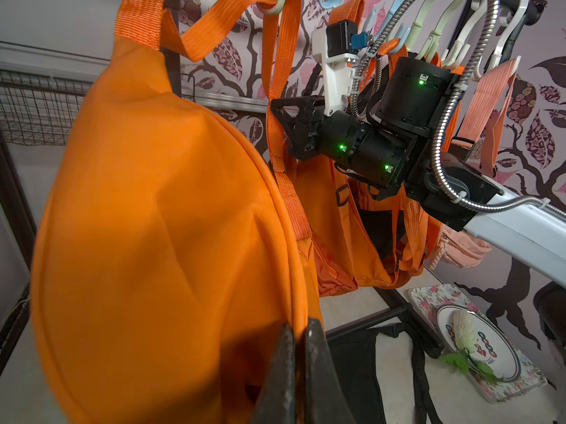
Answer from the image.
Q: Does the spot at column 490, row 365 lie beyond 0.4 m of the camera?
A: Yes
Q: depth of the spot at column 274, row 66
[meters] Round it. Use a full sentence.
A: The depth of the spot at column 274, row 66 is 0.32 m.
Q: Now determine: the spot at column 426, row 142 or the spot at column 319, row 194, which is farther from the camera? Use a full sentence.
A: Comparing the spot at column 426, row 142 with the spot at column 319, row 194, the object at greater depth is the spot at column 319, row 194.
Q: The spot at column 206, row 190 — depth, in meters? Round it. Use a full sentence.
A: The camera sees the spot at column 206, row 190 at a depth of 0.11 m.
